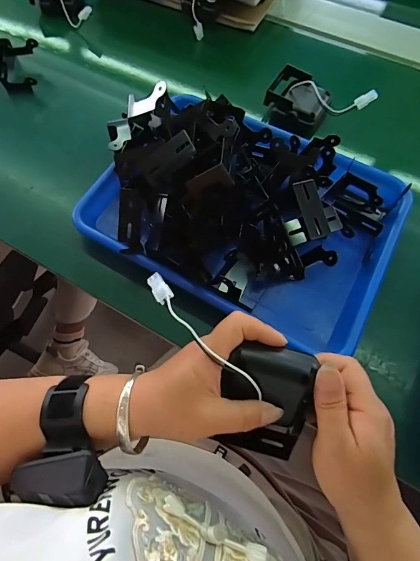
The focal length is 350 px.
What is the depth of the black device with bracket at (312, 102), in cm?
47.0
